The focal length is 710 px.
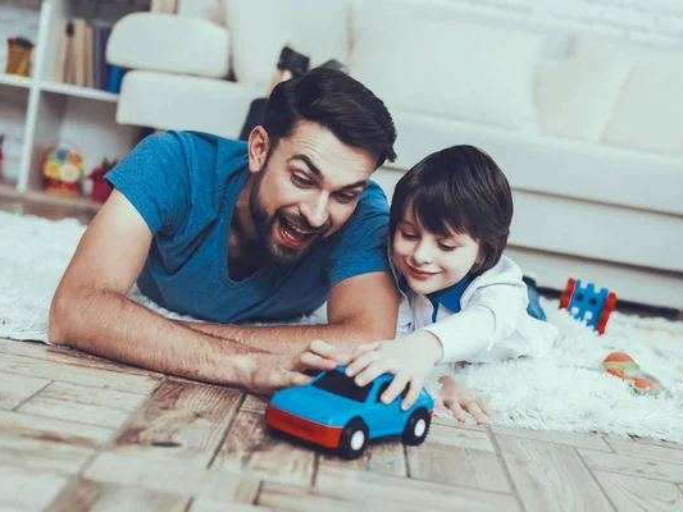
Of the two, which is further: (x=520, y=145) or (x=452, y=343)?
(x=520, y=145)

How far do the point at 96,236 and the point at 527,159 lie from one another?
165 centimetres

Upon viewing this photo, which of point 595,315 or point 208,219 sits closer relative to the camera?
point 208,219

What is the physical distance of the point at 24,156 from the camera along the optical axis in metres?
3.05

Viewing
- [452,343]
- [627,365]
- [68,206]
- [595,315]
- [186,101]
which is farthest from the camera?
[68,206]

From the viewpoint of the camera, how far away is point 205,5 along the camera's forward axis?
2926 millimetres

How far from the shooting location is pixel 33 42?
3411mm

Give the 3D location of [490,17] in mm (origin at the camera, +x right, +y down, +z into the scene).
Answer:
(670, -1078, 3215)

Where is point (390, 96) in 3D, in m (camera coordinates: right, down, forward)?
(0.18, -0.61, 2.70)

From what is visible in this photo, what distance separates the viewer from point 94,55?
3.18m

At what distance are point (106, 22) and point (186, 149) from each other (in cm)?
229

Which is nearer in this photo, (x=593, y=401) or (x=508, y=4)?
(x=593, y=401)

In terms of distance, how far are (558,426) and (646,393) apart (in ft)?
1.12

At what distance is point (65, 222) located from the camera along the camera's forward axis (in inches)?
96.7

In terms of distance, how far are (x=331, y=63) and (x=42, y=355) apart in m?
1.72

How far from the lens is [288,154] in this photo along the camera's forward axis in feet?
4.21

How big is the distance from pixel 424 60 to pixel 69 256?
1.54 metres

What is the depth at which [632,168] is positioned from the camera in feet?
8.16

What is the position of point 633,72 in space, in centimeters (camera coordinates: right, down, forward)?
(123, -78, 302)

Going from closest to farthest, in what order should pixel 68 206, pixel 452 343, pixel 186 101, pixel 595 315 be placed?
pixel 452 343, pixel 595 315, pixel 186 101, pixel 68 206

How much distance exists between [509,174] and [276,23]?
1073 millimetres

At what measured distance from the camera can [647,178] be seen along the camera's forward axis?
2485 mm

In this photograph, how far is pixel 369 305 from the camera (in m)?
1.32
